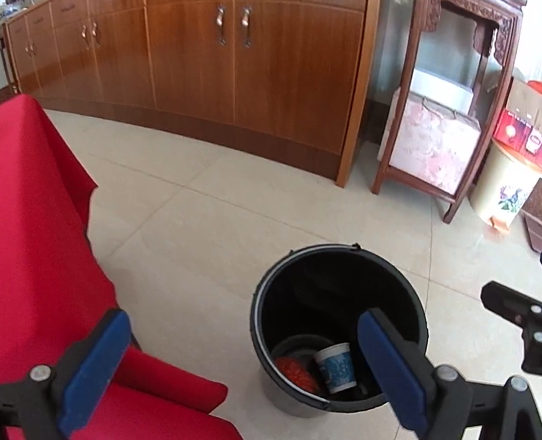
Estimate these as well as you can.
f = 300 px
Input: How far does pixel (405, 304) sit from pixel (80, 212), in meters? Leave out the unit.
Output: 0.664
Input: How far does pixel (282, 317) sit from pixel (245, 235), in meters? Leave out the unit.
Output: 0.318
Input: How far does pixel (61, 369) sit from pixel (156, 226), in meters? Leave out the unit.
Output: 0.757
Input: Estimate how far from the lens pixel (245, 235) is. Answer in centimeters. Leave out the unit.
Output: 77.1
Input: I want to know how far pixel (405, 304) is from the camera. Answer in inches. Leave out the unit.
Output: 15.3
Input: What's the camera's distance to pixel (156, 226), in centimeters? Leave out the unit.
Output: 77.0
